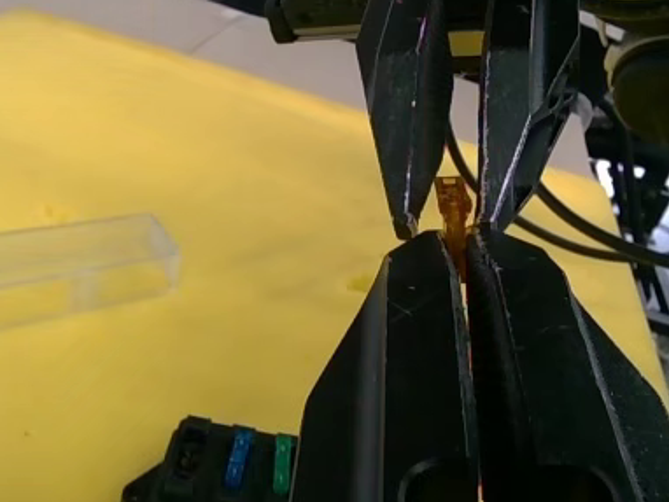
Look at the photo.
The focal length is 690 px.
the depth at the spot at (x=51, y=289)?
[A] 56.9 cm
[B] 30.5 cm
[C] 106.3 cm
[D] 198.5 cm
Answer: [B]
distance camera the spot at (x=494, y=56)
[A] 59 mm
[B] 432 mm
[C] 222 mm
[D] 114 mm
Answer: [D]
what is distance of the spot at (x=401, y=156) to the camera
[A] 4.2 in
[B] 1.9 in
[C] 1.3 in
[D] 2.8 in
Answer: [A]
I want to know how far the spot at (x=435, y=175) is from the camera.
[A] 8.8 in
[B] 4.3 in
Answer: [B]
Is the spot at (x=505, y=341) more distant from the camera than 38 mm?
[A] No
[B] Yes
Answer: [B]
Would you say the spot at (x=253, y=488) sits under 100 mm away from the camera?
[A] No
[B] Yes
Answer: [A]
